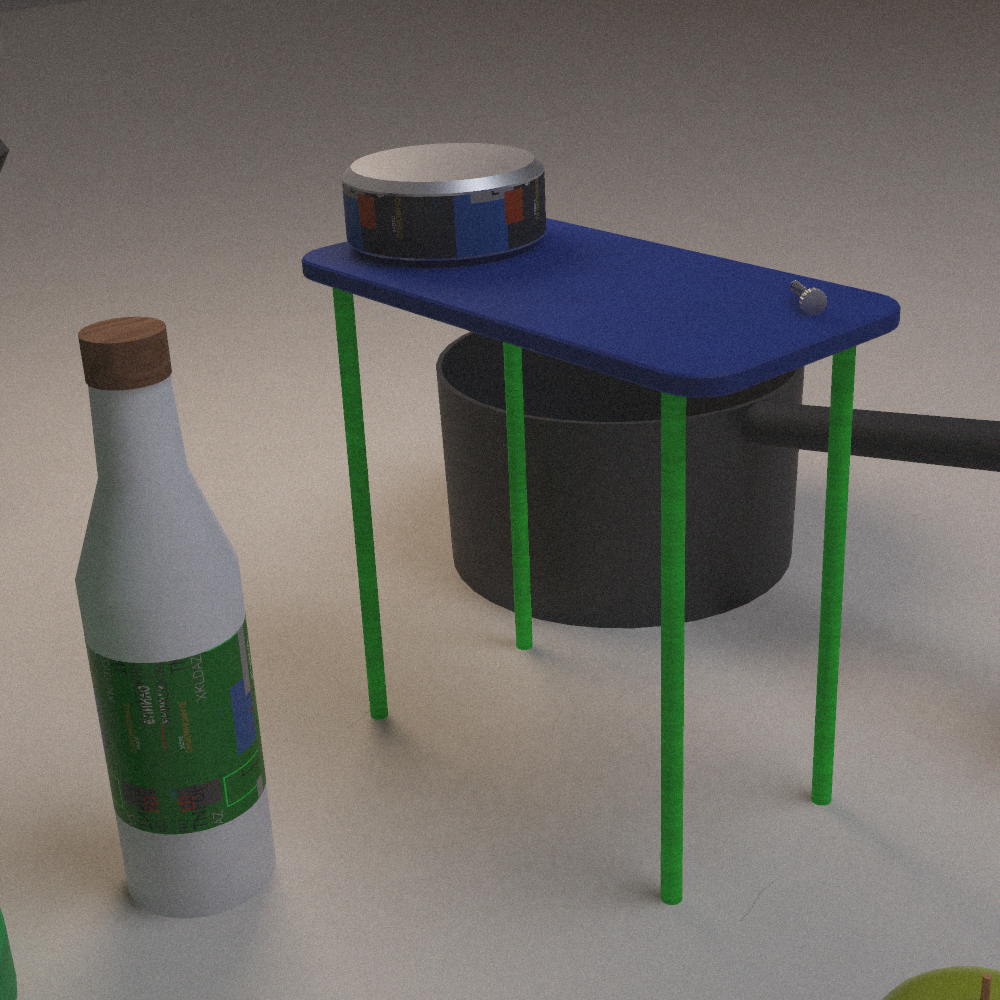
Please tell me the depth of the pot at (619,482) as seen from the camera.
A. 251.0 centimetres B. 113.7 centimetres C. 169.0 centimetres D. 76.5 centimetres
D
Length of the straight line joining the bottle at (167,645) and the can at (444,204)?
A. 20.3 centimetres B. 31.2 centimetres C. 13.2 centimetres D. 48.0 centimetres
A
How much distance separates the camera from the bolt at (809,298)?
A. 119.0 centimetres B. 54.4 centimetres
B
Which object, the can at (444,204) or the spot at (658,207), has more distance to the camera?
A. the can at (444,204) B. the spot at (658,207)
B
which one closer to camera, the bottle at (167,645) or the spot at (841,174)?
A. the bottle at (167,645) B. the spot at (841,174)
A
